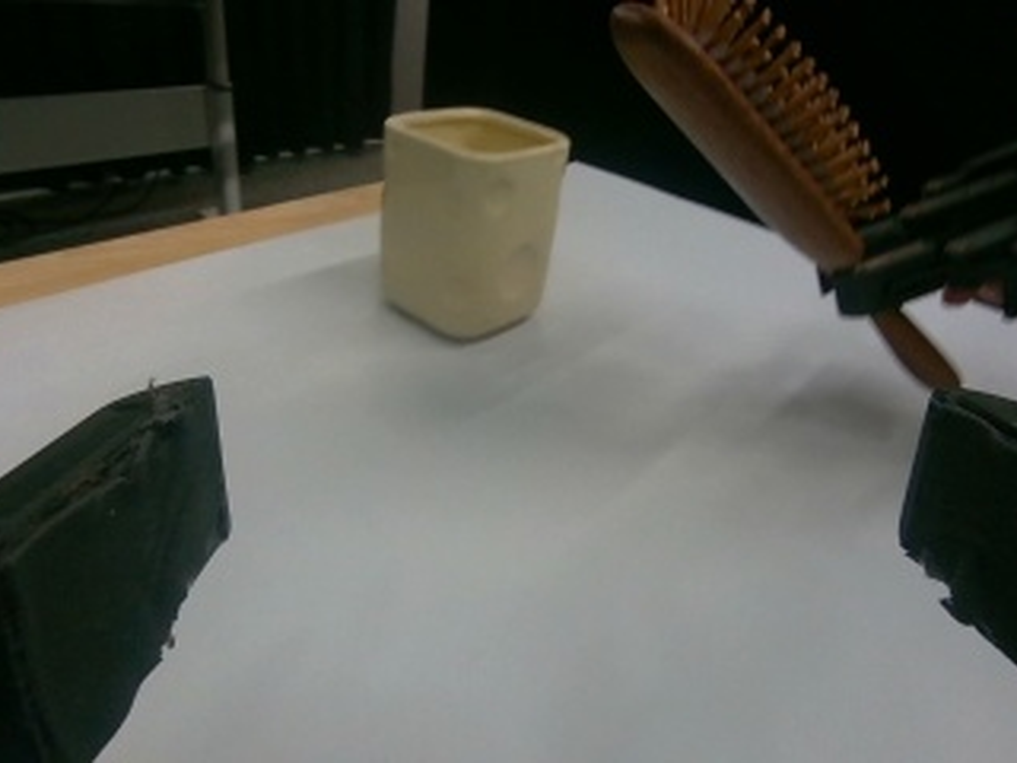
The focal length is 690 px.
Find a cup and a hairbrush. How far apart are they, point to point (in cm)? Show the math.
Cup: pixel (471, 173), depth ≈ 34.0 cm
Hairbrush: pixel (710, 55), depth ≈ 25.1 cm
Gap across the image ≈ 9.2 cm
Depth gap = 34.0 − 25.1 = 8.9 cm
Distance = √(gap across the image² + depth gap²) = √(9.2² + 8.9²) = 12.8 cm
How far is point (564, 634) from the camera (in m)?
0.24
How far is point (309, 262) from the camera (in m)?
0.46
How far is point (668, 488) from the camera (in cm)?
31.6
